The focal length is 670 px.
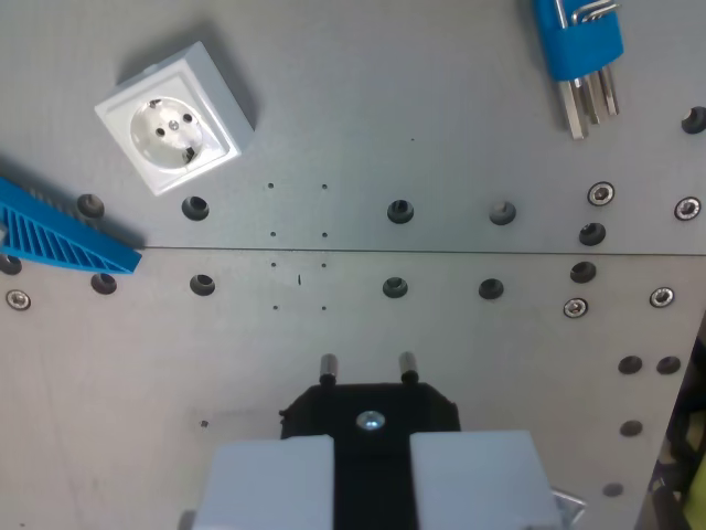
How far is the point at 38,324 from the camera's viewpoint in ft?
1.641

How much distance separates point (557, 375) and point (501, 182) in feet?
0.567

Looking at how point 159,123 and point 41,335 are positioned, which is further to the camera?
point 41,335

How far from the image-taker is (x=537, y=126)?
16.90 inches

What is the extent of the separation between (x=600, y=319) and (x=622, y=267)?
0.147ft

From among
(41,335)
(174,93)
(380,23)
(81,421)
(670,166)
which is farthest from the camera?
(81,421)

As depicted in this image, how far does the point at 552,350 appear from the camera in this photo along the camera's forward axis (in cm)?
51.6

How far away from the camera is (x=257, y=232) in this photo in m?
0.463

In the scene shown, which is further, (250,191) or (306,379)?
(306,379)

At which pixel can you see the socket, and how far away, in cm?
(173, 118), 38.9 cm

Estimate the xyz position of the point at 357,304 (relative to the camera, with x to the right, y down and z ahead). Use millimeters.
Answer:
(2, 18, 493)

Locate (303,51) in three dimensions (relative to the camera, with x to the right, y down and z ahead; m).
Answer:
(-0.031, -0.137, 0.405)

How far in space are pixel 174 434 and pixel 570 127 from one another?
1.256 ft

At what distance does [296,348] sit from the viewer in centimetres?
51.2

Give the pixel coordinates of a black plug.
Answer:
(370,414)

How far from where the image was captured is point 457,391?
1.750 ft

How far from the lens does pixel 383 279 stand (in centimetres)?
48.3

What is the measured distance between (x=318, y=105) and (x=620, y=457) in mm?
391

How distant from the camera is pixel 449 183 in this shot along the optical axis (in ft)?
1.467
